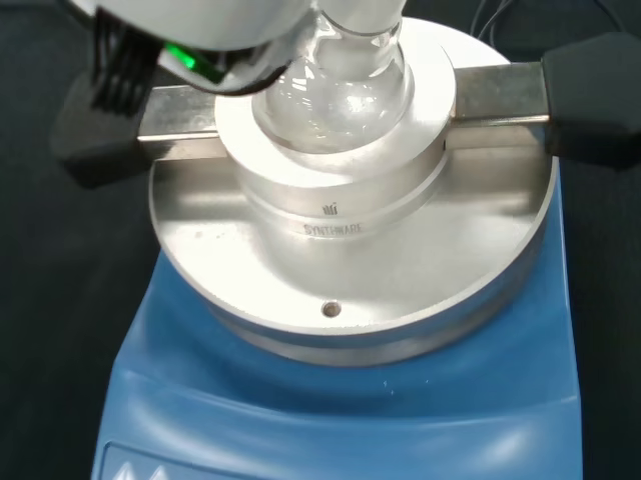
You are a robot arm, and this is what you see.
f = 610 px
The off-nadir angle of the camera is 33°.
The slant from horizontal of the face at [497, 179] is 5°.
